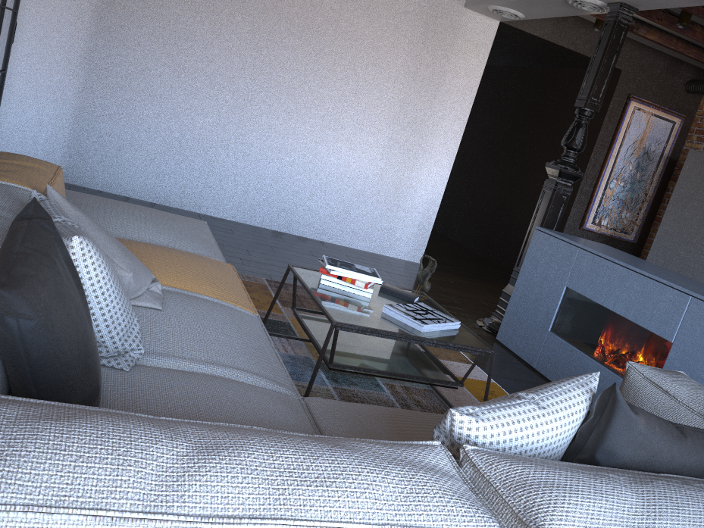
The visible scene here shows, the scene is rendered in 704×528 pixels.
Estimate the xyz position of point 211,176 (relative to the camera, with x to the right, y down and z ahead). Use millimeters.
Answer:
(-1229, -760, 5847)

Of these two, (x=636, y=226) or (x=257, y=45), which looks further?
(x=636, y=226)

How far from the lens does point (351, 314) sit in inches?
107

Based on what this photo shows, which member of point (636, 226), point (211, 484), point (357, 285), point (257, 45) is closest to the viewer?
point (211, 484)

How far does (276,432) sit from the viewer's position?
1.07 meters

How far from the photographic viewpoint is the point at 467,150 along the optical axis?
30.7 feet

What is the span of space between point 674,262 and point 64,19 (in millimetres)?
5652

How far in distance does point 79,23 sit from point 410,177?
313cm

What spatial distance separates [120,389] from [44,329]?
36 centimetres

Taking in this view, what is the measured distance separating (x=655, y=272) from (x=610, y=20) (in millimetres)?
1853

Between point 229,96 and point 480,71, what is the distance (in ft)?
7.80

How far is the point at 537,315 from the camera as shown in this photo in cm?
430

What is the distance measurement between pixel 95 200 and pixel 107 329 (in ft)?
6.30

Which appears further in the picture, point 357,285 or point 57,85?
point 57,85

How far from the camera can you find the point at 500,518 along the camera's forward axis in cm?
109

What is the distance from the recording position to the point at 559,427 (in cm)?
141

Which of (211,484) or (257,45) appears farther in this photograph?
(257,45)

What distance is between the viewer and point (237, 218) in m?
6.03

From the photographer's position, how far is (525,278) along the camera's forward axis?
4497 mm

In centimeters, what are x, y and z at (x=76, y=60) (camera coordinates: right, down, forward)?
(-217, -160, 526)

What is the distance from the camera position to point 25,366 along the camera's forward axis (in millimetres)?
1248

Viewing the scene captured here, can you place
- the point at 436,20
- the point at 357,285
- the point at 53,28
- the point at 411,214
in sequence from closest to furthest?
the point at 357,285
the point at 53,28
the point at 436,20
the point at 411,214

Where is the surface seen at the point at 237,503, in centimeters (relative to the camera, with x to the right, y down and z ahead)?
(-15, 31, 88)
